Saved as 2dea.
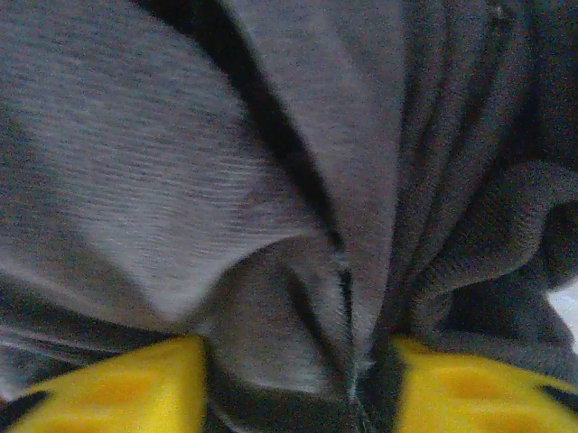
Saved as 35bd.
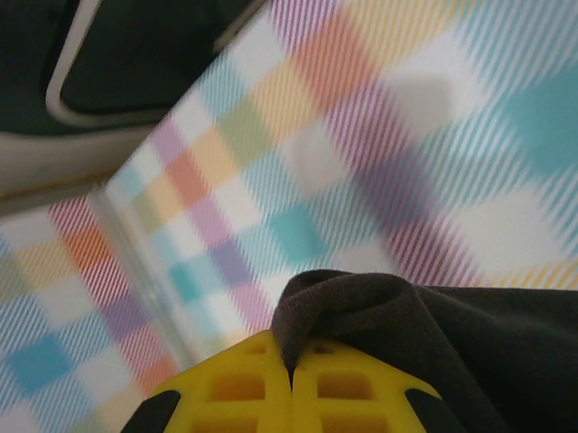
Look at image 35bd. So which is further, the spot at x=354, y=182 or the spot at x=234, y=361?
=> spot at x=354, y=182
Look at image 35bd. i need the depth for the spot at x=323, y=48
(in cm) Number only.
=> 43.1
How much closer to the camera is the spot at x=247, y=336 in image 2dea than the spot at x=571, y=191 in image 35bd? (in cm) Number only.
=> 25.6
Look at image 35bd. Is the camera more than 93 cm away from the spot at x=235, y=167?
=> no
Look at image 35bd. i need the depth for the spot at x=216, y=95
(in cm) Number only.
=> 54.9
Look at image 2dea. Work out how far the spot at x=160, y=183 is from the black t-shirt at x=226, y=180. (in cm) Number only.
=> 1.2
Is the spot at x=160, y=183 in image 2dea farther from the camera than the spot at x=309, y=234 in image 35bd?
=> no
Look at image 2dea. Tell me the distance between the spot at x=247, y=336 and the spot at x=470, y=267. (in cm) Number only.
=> 5.1
